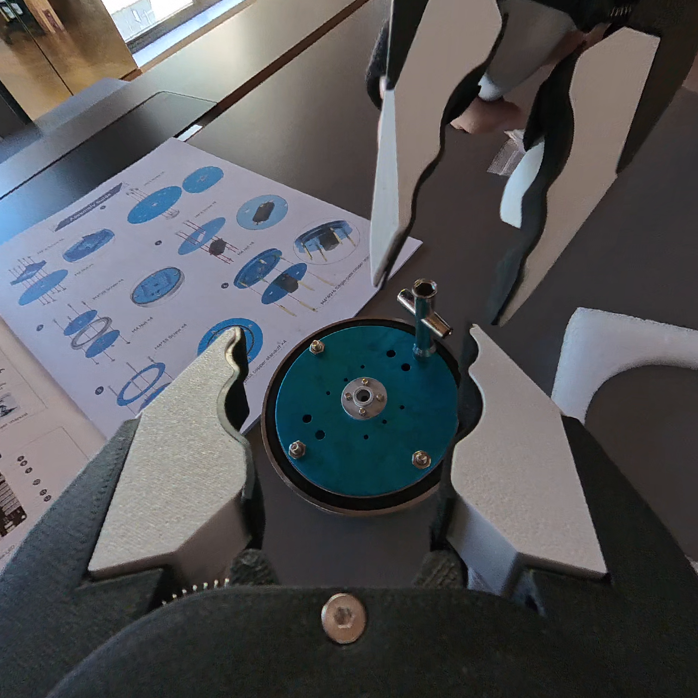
Estimate the distance between the camera and the spot at pixel (489,244).
A: 12 cm B: 45 cm C: 24 cm D: 87 cm
C
Based on this photo, what's the distance between the spot at pixel (489,244) and the spot at pixel (558,425)?
A: 75 cm B: 18 cm C: 37 cm
B
Is the distance from the camera to the spot at pixel (277,84) smaller than the distance from the camera to the spot at pixel (523,191)?
A: Yes B: No
B
How far is the spot at pixel (284,79) from me, looking through this camera?
A: 18 cm B: 40 cm C: 27 cm
B
Find the distance between the spot at pixel (558,425) and the camera.
A: 8 cm B: 14 cm
A
Depth of the spot at pixel (617,422) from the viewer?
A: 9 cm B: 17 cm
B
